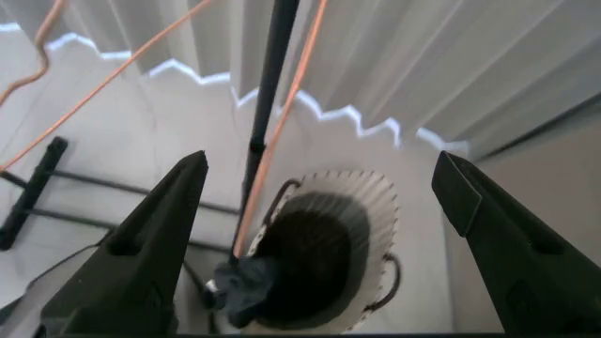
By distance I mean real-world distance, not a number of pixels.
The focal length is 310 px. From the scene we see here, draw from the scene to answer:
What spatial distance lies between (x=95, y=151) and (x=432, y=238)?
138.8 centimetres

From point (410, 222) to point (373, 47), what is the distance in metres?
0.73

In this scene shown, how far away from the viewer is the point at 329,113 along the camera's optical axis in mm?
1384

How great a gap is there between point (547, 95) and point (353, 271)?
0.94 metres

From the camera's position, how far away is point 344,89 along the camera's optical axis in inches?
48.20

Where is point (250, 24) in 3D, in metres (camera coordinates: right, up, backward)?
(-0.156, 0.465, -0.977)

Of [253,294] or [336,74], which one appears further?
[336,74]

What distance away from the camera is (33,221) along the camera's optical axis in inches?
38.92

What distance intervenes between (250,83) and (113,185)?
64.8cm

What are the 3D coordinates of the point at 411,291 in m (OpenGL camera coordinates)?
(0.446, -0.484, -1.181)

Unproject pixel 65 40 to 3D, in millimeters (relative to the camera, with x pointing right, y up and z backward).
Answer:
(-967, 530, -1240)

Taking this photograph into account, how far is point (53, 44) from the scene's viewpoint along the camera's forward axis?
1.22 meters

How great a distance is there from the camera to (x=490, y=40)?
0.90 m

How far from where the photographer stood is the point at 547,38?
87.3cm

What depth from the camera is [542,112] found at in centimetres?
113.3

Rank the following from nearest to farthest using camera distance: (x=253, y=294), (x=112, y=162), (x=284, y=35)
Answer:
(x=284, y=35) → (x=253, y=294) → (x=112, y=162)

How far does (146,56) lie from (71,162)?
0.49 meters

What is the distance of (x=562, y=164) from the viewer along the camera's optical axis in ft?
3.04

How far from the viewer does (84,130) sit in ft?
3.74

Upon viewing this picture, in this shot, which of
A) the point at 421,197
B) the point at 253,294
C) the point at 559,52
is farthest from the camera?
the point at 421,197

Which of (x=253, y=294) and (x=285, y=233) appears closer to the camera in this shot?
(x=253, y=294)

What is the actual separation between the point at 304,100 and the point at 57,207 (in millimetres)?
1026
